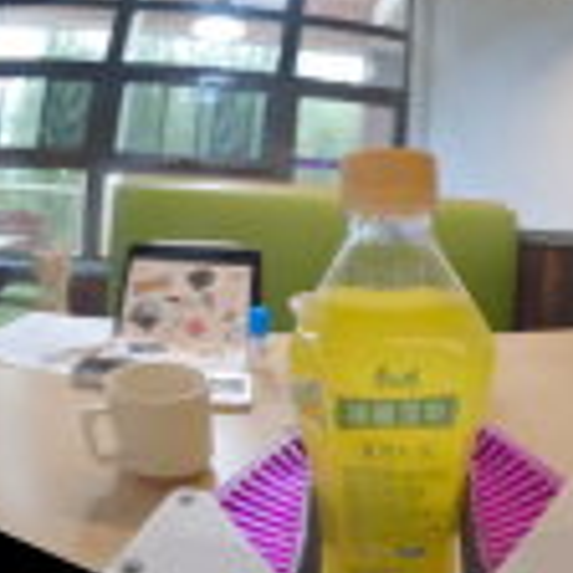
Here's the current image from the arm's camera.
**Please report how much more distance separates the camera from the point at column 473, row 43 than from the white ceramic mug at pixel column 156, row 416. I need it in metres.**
Approximately 1.75 meters.

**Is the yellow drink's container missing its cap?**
No, an orange cap is on it.

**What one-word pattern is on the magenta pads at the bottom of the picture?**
Striped

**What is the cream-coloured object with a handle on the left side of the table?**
It is a mug.

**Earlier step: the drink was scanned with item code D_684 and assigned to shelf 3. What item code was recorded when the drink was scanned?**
Item code D_684

